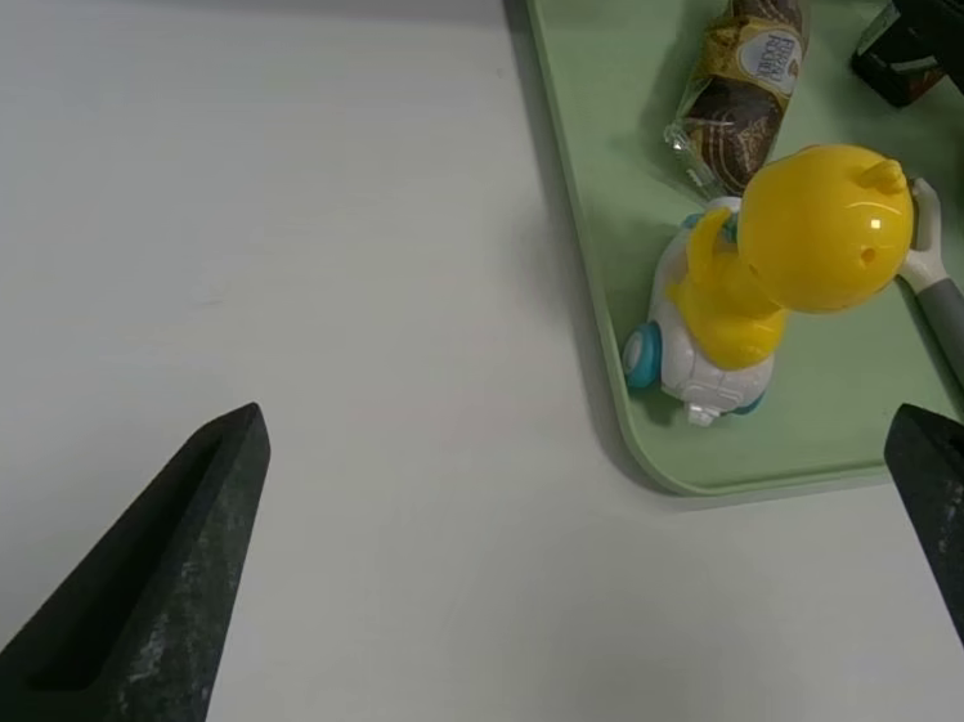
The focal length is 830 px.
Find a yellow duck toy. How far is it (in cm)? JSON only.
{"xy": [794, 249], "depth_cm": 25.6}
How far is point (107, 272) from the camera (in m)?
0.285
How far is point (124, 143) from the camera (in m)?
0.299
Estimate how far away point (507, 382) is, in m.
0.324
